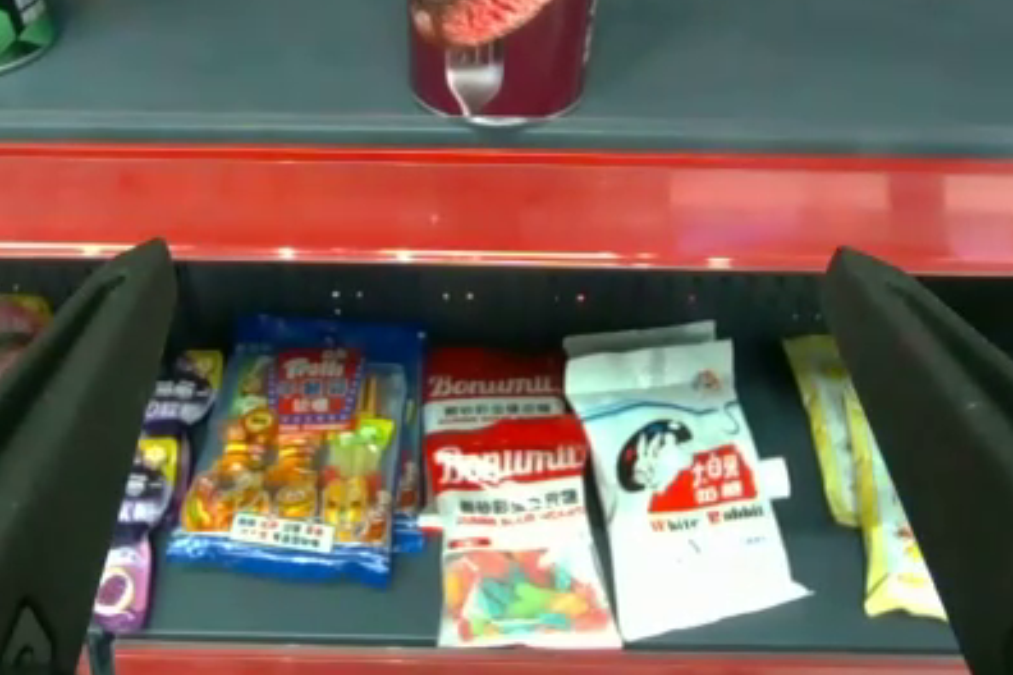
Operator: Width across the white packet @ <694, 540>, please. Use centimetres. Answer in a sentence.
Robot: The span of the white packet @ <694, 540> from edge to edge is 12.2 cm.
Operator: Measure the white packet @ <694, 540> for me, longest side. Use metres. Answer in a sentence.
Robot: From one end to the other, the white packet @ <694, 540> is roughly 0.211 m.
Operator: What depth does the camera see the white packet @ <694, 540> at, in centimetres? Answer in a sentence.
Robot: The distance from the camera to the white packet @ <694, 540> is 60.2 cm.
